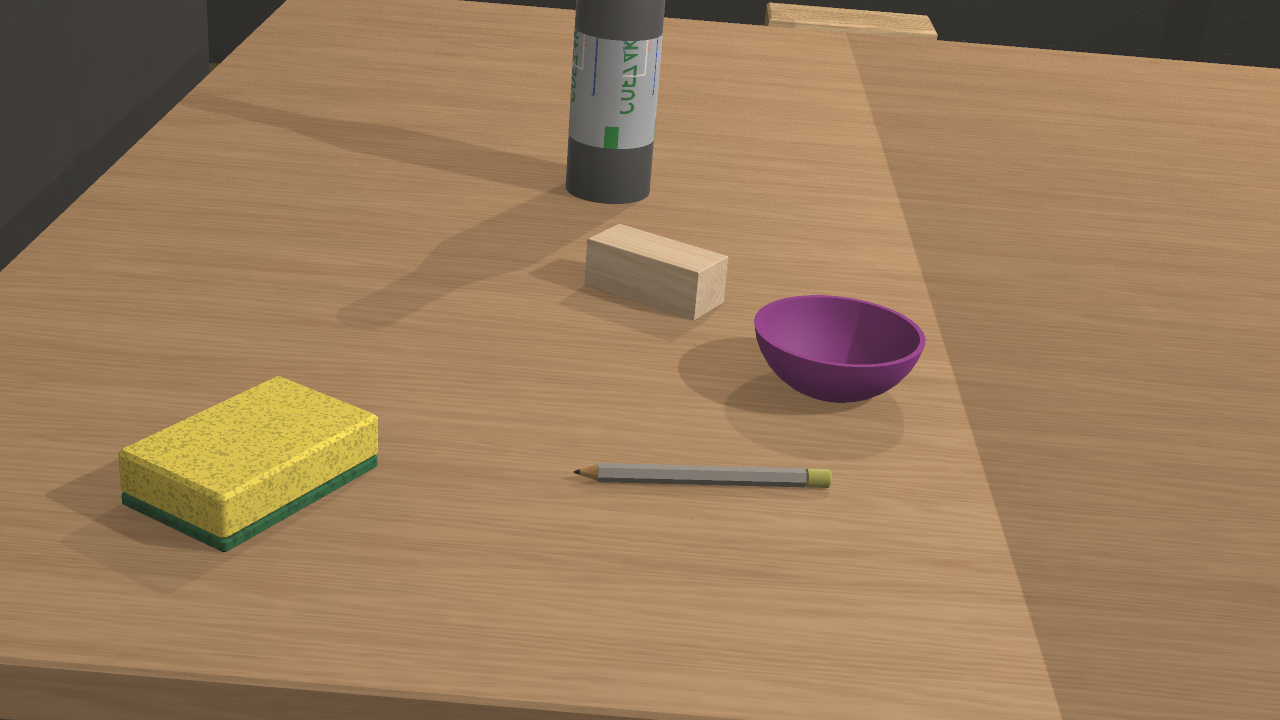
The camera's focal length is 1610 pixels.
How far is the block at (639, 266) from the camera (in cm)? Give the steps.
Actual span ≈ 8.6 cm
Edges: (587, 251), (724, 292)
Apparent span = √((724 − 587)² + (292 − 251)²) = 143 px
Distance from the camera = focal length × actual span ÷ apparent span = 1610 × 8.6 ÷ 143 = 96.8 cm
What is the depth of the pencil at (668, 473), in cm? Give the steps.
Actual span ≈ 12.3 cm
Edges: (574, 471), (831, 478)
Apparent span = √((831 − 574)² + (478 − 471)²) = 257 px
Distance from the camera = focal length × actual span ÷ apparent span = 1610 × 12.3 ÷ 257 = 77.1 cm
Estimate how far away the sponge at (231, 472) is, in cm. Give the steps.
Actual span ≈ 11.0 cm
Edges: (144, 514), (365, 410)
Apparent span = √((365 − 144)² + (514 − 410)²) = 244 px
Distance from the camera = focal length × actual span ÷ apparent span = 1610 × 11.0 ÷ 244 = 72.6 cm
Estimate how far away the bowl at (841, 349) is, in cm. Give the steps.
Actual span ≈ 8.4 cm
Edges: (756, 338), (916, 360)
Apparent span = √((916 − 756)² + (360 − 338)²) = 162 px
Distance from the camera = focal length × actual span ÷ apparent span = 1610 × 8.4 ÷ 162 = 83.5 cm
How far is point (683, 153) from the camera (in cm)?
122.9
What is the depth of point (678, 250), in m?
0.962
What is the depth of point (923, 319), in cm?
97.4
